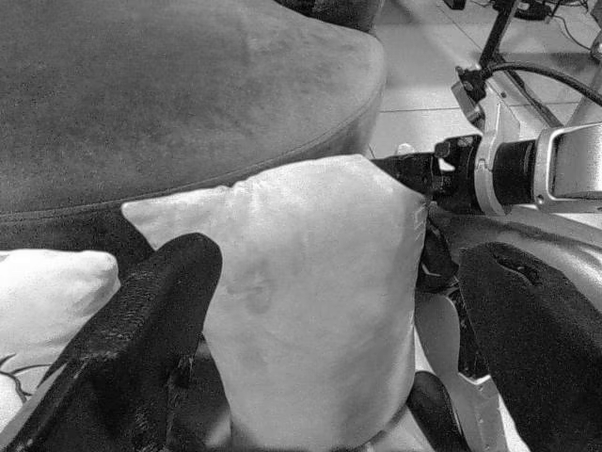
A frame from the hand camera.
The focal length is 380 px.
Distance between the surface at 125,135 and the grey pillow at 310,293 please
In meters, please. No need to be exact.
0.20 metres
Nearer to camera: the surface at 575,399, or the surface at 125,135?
the surface at 575,399
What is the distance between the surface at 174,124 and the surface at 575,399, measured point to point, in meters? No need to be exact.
0.32 metres
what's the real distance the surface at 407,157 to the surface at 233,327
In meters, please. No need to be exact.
0.21 metres
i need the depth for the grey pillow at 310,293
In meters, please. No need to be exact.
0.33 metres
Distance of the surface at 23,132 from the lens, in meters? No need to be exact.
0.29 metres
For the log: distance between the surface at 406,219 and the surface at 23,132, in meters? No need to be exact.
0.32 metres
